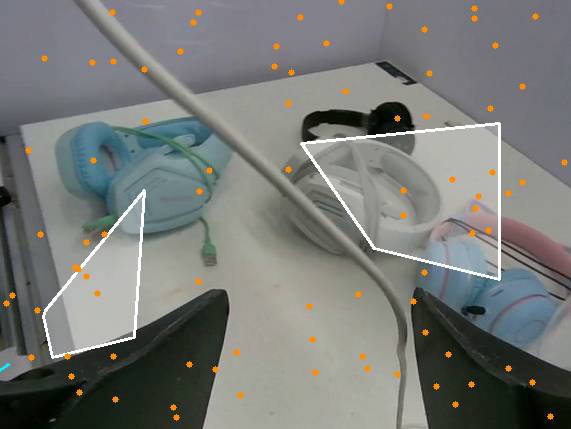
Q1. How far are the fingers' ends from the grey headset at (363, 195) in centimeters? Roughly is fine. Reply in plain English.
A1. I estimate 31 cm.

